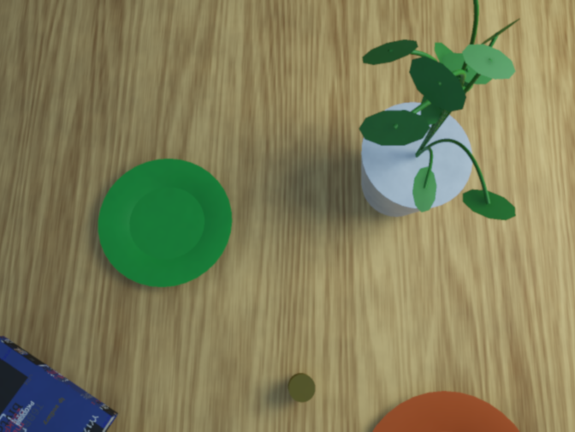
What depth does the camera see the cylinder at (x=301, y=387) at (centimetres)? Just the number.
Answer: 67.2
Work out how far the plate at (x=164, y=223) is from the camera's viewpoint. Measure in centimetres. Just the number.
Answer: 75.3
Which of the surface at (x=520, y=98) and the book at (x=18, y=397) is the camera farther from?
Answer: surface at (x=520, y=98)
